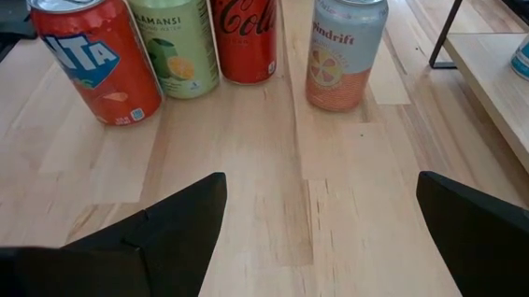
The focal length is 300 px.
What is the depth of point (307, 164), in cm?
28.5
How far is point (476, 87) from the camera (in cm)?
31.1
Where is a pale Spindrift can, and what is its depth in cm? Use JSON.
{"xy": [345, 40], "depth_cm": 25.8}
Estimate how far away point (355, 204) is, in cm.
26.1
